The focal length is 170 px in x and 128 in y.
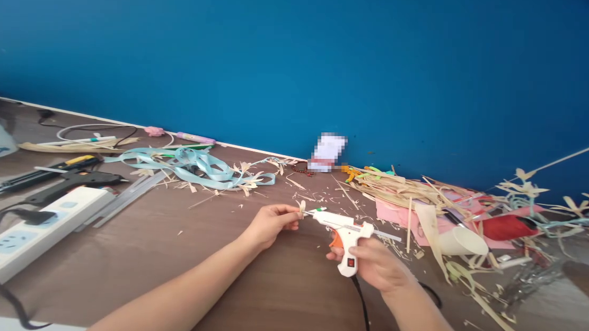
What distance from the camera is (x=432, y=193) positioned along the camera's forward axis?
50.5 centimetres

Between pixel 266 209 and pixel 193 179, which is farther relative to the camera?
pixel 193 179

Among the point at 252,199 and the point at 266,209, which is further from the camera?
the point at 252,199

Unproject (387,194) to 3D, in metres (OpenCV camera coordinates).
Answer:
(0.267, 0.112, 0.479)

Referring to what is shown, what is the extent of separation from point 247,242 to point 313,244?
0.502 ft

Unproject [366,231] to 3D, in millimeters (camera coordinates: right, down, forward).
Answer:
(118, 143, 272)

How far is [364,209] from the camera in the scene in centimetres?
44.1

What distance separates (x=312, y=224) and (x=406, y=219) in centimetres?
25.3

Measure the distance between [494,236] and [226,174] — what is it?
0.738 metres

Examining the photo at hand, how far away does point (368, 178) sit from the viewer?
0.518 metres

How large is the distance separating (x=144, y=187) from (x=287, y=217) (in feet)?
1.062

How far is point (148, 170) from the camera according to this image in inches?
16.02

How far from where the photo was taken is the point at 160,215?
33.7cm

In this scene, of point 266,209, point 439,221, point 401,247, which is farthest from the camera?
point 439,221

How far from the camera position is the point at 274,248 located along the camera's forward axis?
0.340m

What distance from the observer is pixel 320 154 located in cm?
51.6

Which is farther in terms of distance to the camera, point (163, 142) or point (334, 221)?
point (163, 142)

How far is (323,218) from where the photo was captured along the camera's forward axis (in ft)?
0.977

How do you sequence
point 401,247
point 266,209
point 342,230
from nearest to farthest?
point 342,230 < point 266,209 < point 401,247

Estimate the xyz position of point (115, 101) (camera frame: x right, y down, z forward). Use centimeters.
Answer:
(-96.2, -45.9, 96.3)

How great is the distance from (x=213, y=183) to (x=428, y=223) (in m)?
0.543

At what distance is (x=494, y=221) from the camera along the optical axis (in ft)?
1.414

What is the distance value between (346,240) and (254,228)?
0.153 metres
